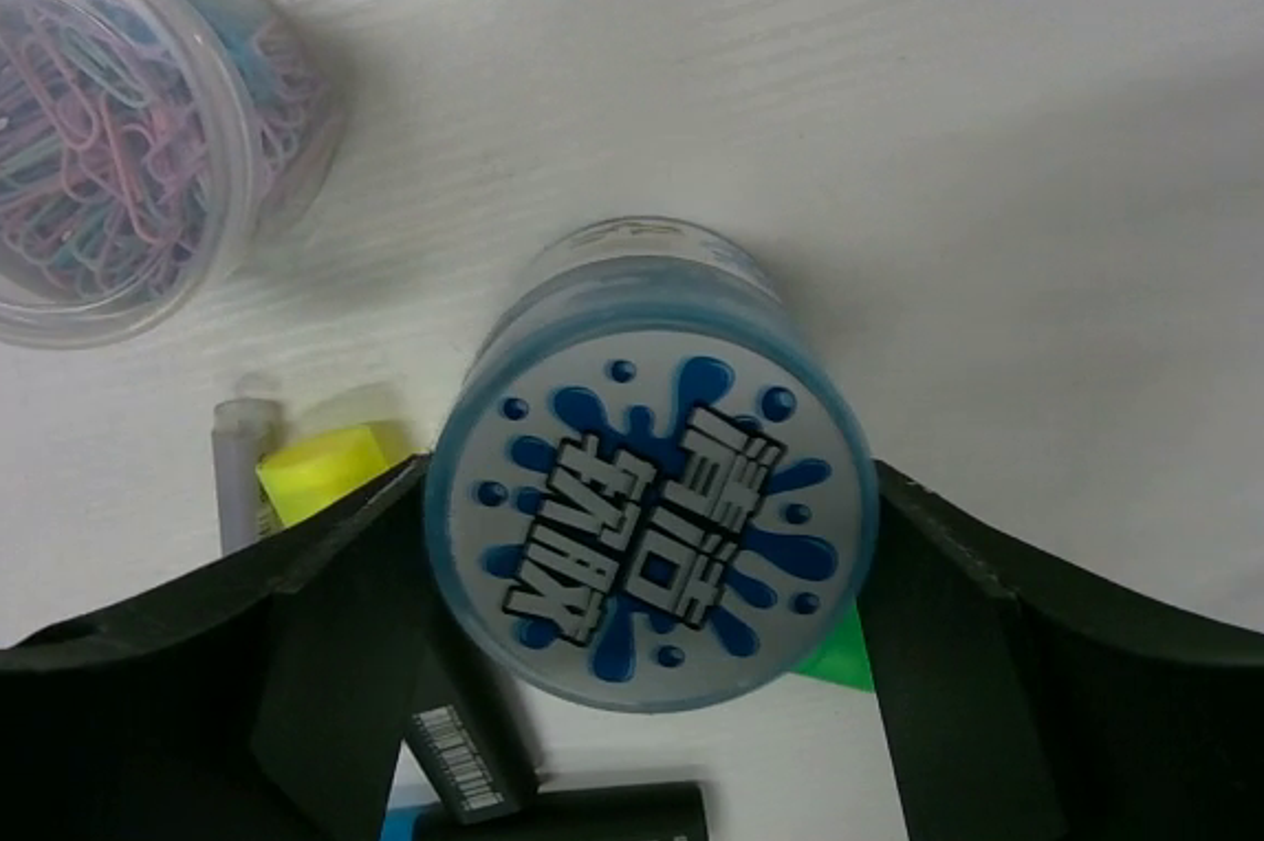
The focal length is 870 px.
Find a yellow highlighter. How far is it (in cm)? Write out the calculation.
Location: (324, 467)
Edge pixels: (268, 496), (380, 440)
Size in the image = √((380 − 268)² + (496 − 440)²) = 125 px
Actual size ≈ 2.6 cm
Distance = focal length × actual size / size in the image = 870 × 2.6 / 125 = 18.1 cm
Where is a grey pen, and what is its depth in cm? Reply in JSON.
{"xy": [245, 423], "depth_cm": 18.6}
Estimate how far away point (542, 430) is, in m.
0.113
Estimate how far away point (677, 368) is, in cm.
11.1
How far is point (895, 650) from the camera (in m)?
0.121
